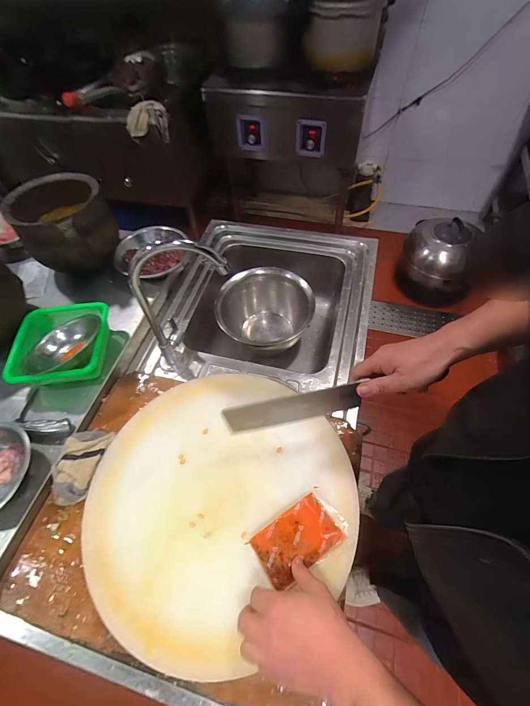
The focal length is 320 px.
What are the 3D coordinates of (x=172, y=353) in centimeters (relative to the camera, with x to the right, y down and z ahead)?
(-20.2, 0.1, 70.1)

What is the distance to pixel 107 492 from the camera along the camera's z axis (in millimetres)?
497

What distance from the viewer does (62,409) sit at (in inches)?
24.51

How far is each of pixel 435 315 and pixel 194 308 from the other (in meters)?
1.553

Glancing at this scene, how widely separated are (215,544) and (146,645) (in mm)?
134

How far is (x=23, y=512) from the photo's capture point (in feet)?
1.732

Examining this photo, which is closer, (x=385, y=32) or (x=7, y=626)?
(x=7, y=626)

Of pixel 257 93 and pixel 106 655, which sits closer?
pixel 106 655

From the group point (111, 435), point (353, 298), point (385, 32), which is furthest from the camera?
point (385, 32)

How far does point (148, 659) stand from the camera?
0.397 meters

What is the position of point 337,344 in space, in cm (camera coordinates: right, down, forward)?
(16.8, -2.0, 73.7)

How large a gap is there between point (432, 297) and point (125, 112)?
1765 mm

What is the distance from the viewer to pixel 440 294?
1.752 meters

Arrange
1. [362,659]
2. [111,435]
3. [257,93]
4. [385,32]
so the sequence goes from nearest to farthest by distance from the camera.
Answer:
[362,659] < [111,435] < [257,93] < [385,32]

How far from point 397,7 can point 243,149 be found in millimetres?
1270

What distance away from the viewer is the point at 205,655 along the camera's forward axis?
0.393 metres

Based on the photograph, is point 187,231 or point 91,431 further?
point 187,231

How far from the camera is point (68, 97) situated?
1.360m

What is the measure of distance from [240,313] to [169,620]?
27.35 inches

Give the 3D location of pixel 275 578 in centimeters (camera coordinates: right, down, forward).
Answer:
(1.4, 30.5, 43.1)

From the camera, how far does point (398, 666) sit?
98.4 cm

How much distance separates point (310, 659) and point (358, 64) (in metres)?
2.287

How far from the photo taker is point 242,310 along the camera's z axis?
935 mm
